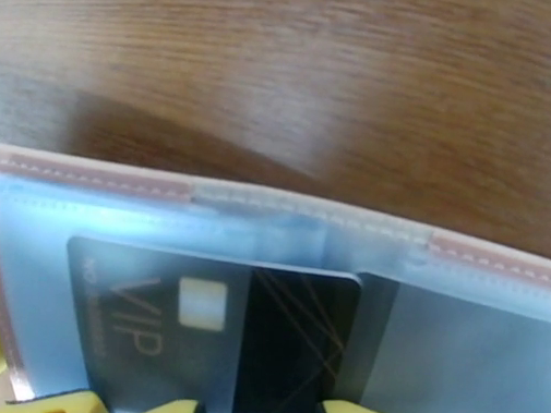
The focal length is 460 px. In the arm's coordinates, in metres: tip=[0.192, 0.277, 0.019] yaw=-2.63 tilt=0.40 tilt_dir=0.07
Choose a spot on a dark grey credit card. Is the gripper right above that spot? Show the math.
Dark grey credit card: pixel (241, 338)
Spot straight below the gripper: (284, 407)
Offset right in the image ≈ -0.007 m
Offset up in the image ≈ 0.021 m
Image right, in the arm's axes = (cos(yaw), sin(yaw)) = (cos(-2.63), sin(-2.63)) = (-0.872, -0.490)
Image up, in the arm's axes = (-sin(yaw), cos(yaw)) = (0.490, -0.872)
Move = offset right · image right + offset up · image up = -0.007 · (-0.872, -0.490) + 0.021 · (0.490, -0.872) = (0.016, -0.015) m
Target = tip + move = (0.192, 0.277) + (0.016, -0.015) = (0.208, 0.262) m
Distance to move = √(0.016² + (-0.015)²) = 0.022 m
Lined up (within 0.02 m)? 0.022 ≥ 0.02, so no
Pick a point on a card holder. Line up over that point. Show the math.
Card holder: pixel (517, 353)
Spot straight below the gripper: (284, 407)
Offset right in the image ≈ 0.044 m
Offset up in the image ≈ 0.020 m
Image right, in the arm's axes = (cos(yaw), sin(yaw)) = (cos(-2.63), sin(-2.63)) = (-0.872, -0.490)
Image up, in the arm's axes = (-sin(yaw), cos(yaw)) = (0.490, -0.872)
Move = offset right · image right + offset up · image up = 0.044 · (-0.872, -0.490) + 0.020 · (0.490, -0.872) = (-0.029, -0.039) m
Target = tip + move = (0.192, 0.277) + (-0.029, -0.039) = (0.163, 0.238) m
Distance to move = √((-0.029)² + (-0.039)²) = 0.049 m
Already lined up (within 0.02 m)? 0.049 ≥ 0.02, so no
